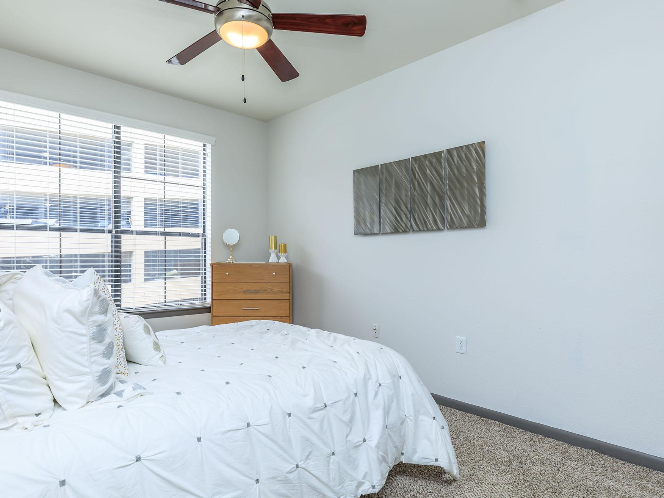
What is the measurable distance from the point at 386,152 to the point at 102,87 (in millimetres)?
2414

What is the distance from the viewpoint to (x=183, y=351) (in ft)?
6.39

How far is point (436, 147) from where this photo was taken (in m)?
3.05

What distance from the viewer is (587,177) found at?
237cm

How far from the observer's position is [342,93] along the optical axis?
3.74 metres

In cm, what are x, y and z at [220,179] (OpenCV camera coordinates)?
(-114, -70, 412)

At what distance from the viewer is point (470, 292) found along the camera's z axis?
2844 mm

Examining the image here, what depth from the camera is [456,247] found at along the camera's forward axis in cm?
291

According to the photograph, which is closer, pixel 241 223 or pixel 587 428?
pixel 587 428

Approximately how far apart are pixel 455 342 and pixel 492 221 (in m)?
0.88

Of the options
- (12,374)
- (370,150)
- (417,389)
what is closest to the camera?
(12,374)

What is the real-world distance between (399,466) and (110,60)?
3415 mm

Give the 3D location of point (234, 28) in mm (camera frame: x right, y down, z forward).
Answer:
(-477, -1067, 2006)

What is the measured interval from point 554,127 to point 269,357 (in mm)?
2129

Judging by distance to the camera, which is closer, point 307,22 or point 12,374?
point 12,374

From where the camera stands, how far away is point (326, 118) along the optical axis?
3.87 metres

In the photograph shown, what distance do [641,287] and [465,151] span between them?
4.28ft

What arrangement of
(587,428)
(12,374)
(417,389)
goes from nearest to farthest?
(12,374) < (417,389) < (587,428)

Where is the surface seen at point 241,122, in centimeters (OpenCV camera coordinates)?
(-97, -134, 433)

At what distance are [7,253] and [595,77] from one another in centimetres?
401

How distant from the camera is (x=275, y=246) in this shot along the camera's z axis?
417cm

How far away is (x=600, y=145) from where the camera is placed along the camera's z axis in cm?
233

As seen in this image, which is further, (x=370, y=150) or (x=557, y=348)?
(x=370, y=150)
